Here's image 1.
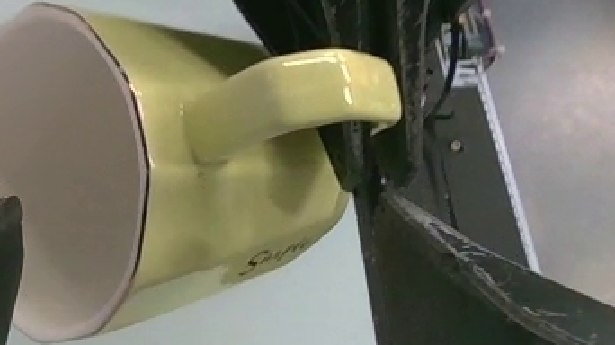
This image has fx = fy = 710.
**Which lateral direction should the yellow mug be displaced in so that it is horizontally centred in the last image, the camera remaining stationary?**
Right

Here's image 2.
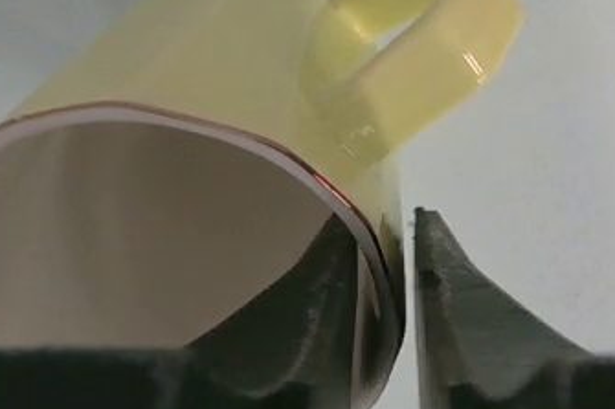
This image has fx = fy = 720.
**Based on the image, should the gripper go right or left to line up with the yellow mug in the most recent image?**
Left

